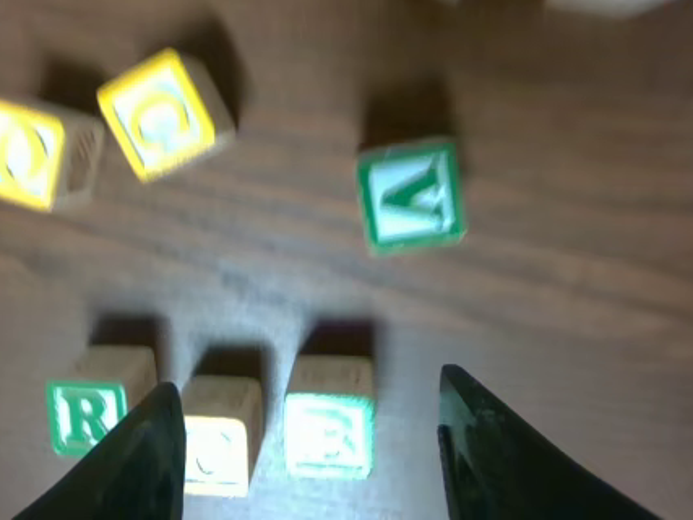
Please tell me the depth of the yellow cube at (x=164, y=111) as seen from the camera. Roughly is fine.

16 cm

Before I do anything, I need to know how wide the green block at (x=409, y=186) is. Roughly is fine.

3 cm

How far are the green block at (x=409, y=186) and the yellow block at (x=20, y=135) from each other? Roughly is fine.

13 cm

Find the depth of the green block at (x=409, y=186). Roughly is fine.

16 cm

